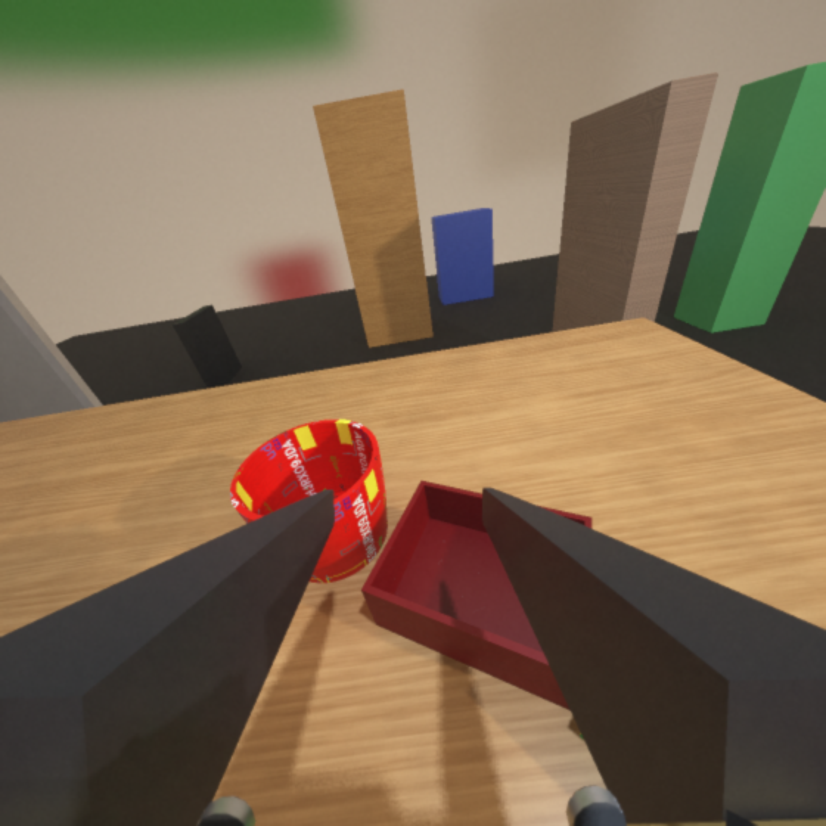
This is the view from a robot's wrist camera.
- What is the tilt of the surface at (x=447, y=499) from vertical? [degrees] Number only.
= 0
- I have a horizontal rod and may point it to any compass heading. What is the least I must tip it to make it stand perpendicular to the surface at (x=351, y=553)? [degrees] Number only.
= 8
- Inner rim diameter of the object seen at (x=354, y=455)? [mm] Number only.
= 104
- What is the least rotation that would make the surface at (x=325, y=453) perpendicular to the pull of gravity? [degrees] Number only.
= 84
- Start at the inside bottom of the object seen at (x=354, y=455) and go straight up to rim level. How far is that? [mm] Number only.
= 81
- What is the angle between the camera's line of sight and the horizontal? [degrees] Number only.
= 33
